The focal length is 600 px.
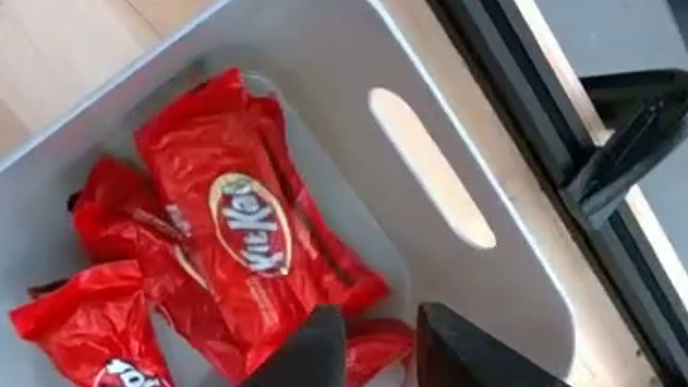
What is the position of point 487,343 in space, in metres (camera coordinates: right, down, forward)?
(0.021, 0.022, 0.087)

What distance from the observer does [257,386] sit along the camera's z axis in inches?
2.77

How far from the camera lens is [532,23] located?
0.777 feet

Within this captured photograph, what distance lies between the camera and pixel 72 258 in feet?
0.61

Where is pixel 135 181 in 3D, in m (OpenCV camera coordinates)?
(-0.064, -0.004, 0.183)

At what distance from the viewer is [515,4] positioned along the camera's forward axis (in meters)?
0.23

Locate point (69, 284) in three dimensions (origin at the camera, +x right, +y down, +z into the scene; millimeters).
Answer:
(-79, 26, 171)

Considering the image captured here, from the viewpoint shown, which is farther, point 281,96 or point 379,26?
point 281,96

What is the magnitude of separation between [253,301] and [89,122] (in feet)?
0.23

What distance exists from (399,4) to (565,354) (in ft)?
0.45

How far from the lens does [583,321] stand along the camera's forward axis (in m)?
0.28

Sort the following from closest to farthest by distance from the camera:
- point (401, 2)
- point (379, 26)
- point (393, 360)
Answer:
point (379, 26) < point (393, 360) < point (401, 2)

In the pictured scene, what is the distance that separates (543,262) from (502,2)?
0.11 meters

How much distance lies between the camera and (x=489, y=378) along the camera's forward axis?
2.96 inches

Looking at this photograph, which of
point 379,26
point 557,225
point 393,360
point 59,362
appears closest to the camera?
point 379,26

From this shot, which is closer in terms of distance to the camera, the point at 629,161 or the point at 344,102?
the point at 344,102

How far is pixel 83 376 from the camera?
0.561 feet

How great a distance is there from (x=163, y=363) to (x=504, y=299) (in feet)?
0.35

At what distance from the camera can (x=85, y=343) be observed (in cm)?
17.1

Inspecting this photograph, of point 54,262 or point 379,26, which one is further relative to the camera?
point 54,262

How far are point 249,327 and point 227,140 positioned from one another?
5.6cm

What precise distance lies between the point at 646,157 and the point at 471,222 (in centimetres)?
9.3

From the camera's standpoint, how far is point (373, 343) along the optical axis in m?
0.20
